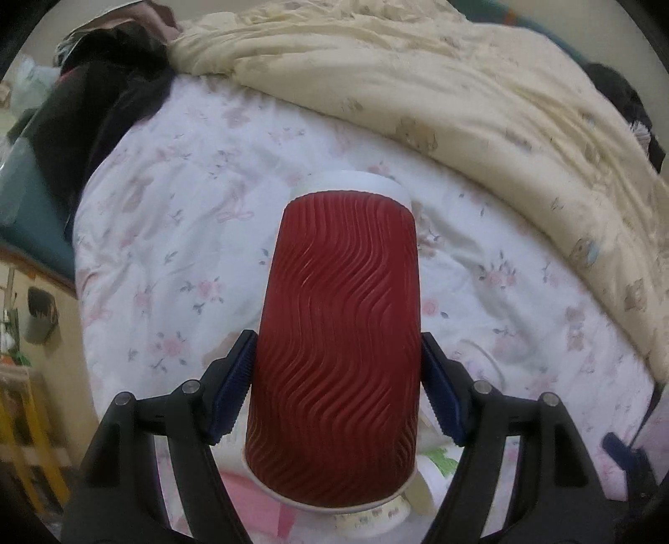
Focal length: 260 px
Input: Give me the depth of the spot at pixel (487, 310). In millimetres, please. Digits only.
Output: 251
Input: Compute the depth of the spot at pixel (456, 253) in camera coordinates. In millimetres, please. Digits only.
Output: 274
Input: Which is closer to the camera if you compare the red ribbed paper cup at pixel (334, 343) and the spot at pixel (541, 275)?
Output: red ribbed paper cup at pixel (334, 343)
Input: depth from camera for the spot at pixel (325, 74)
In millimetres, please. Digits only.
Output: 294
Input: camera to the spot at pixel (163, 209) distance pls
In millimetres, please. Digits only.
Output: 274
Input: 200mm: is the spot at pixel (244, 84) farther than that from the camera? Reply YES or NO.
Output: YES.
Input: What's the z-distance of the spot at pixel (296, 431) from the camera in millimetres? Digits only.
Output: 71
